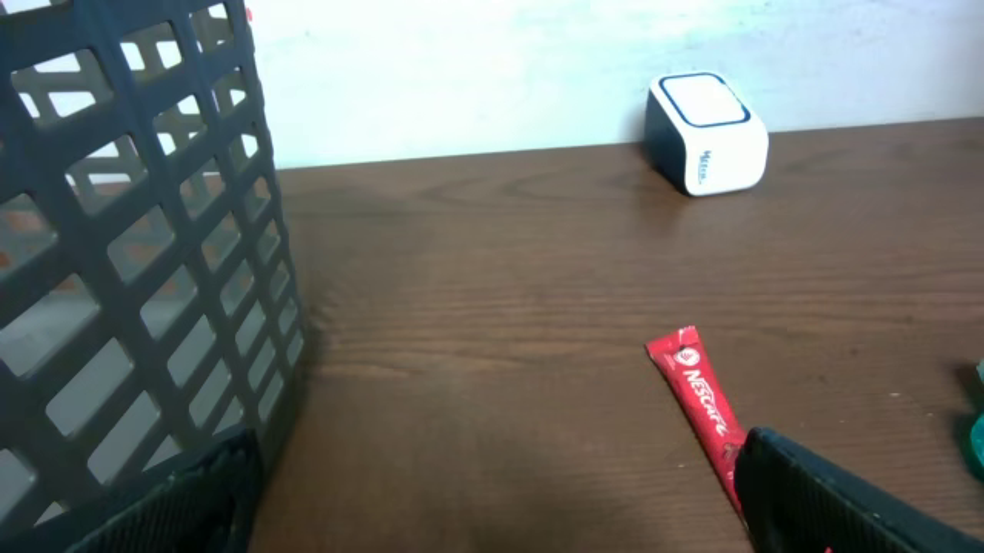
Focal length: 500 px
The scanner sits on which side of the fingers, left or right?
Right
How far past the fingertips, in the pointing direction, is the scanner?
15.7 inches
